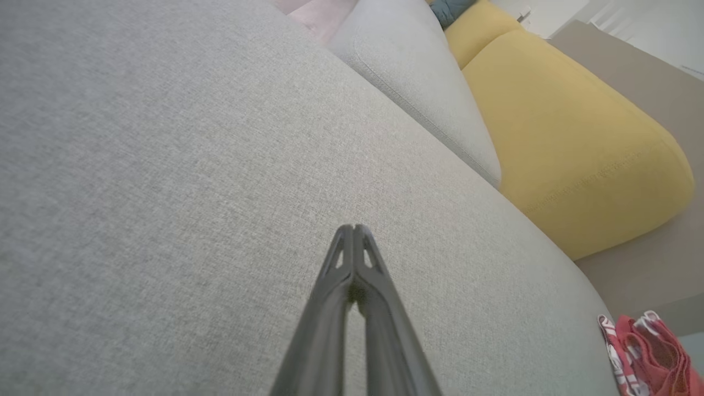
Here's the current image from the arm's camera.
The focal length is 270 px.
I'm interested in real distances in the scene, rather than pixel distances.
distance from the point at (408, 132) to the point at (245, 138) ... 24.4 centimetres
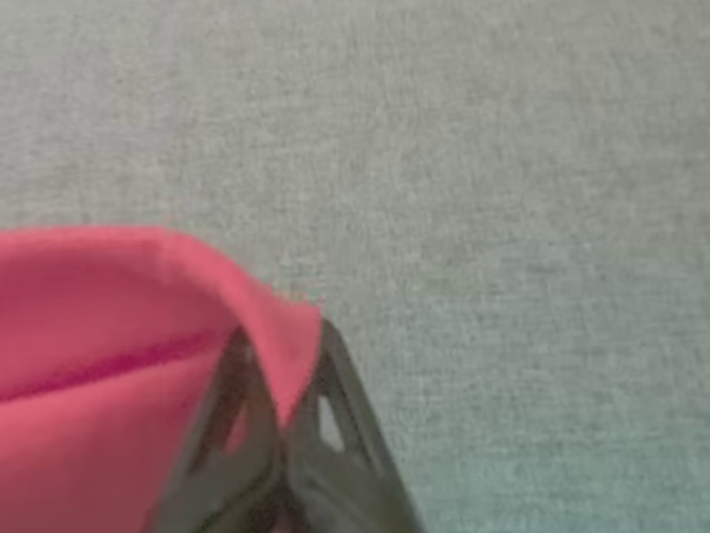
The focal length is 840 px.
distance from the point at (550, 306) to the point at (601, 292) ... 1.0 centimetres
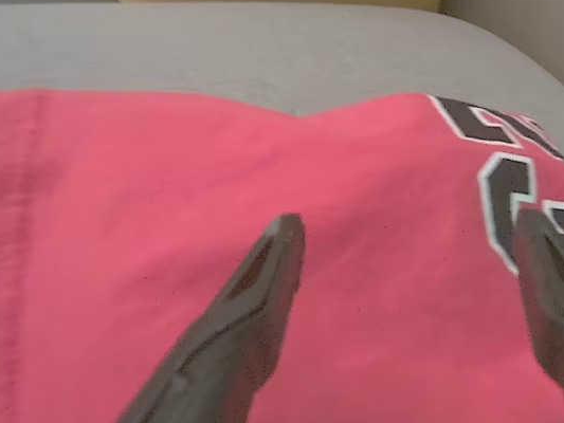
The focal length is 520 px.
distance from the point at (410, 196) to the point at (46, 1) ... 47.0 centimetres
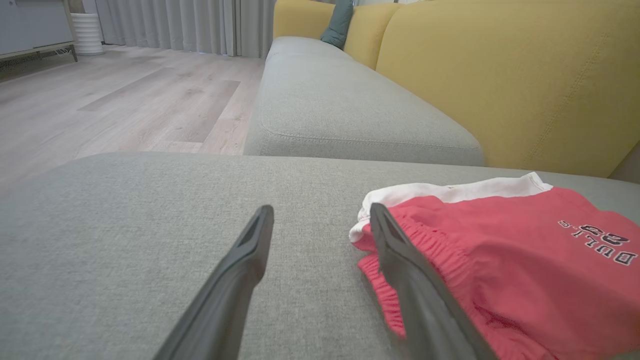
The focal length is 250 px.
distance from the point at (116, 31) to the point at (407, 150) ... 402.7 centimetres
